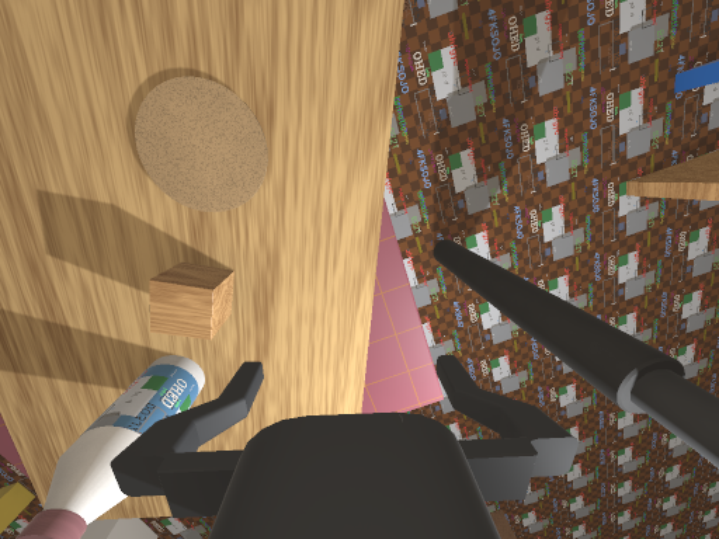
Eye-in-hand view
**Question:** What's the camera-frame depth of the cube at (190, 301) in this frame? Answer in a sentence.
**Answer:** From where the picture was taken, the cube at (190, 301) is about 21.9 cm away.

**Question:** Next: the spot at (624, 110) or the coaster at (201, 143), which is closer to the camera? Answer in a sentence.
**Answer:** Comparing the spot at (624, 110) and the coaster at (201, 143), the smaller distance from the camera belongs to the coaster at (201, 143).

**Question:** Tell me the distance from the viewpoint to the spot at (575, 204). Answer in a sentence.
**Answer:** In camera coordinates, the spot at (575, 204) has a depth of 96.7 cm.

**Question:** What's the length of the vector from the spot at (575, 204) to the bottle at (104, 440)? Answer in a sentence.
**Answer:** Measured in 3D, the distance from the spot at (575, 204) to the bottle at (104, 440) is 129.2 cm.

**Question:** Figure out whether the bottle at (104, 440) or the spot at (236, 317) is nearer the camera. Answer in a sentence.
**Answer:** When the spot at (236, 317) and the bottle at (104, 440) are compared by distance to the camera, the closer is the bottle at (104, 440).

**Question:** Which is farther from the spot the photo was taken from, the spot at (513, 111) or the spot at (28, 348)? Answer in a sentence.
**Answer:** In this photo, of the spot at (513, 111) and the spot at (28, 348), the more distant one is the spot at (513, 111).

